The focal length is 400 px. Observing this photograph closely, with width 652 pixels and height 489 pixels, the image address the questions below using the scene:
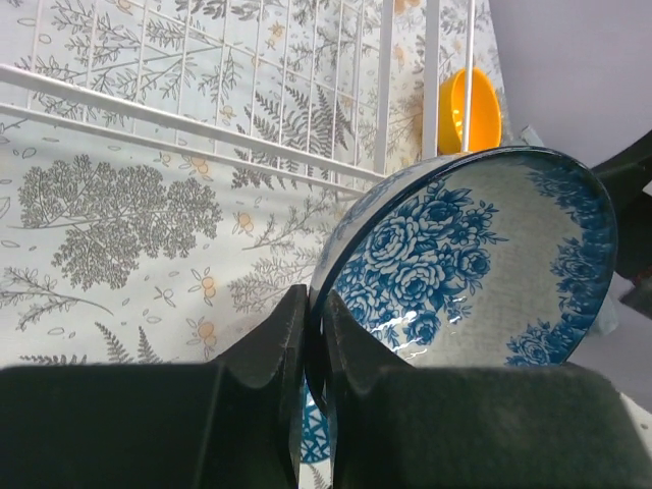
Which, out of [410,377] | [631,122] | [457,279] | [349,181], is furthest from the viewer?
[631,122]

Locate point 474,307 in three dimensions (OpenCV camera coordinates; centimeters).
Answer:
(7.2, 2.7, 18.4)

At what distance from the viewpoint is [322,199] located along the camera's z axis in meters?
0.389

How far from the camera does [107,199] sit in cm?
26.9

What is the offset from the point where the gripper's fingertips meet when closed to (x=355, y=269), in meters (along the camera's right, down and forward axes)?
(0.017, -0.009, 0.016)

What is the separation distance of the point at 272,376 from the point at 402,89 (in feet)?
1.541

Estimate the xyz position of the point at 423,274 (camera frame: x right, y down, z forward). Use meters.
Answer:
(0.048, 0.012, 0.181)

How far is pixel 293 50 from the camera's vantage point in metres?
0.372

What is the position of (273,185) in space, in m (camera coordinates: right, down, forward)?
(-0.039, -0.055, 0.354)

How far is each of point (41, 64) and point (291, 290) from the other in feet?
0.778

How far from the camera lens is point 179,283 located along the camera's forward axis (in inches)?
11.76

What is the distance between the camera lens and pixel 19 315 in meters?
0.237

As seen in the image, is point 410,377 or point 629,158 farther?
point 629,158

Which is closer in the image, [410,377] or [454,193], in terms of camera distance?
[410,377]

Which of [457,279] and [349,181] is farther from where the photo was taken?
[349,181]

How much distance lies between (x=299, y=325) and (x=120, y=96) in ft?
0.813

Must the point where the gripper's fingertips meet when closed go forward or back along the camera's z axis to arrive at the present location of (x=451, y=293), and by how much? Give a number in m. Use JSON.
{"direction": "forward", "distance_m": 0.036}

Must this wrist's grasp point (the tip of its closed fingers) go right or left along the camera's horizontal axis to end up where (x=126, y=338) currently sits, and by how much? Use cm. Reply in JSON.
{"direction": "left", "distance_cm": 13.1}

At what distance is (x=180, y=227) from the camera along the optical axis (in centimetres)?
30.1

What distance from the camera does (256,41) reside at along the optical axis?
347 millimetres

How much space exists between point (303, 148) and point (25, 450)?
1.193 ft

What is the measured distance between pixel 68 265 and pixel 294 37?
0.278m

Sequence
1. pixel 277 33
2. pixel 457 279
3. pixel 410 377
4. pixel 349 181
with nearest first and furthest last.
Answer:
1. pixel 410 377
2. pixel 457 279
3. pixel 277 33
4. pixel 349 181

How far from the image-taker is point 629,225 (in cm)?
26.4

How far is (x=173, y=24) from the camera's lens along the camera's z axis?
30.2 cm

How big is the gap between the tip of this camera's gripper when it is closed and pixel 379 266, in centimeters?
3.7

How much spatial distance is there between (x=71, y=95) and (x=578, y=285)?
224 millimetres
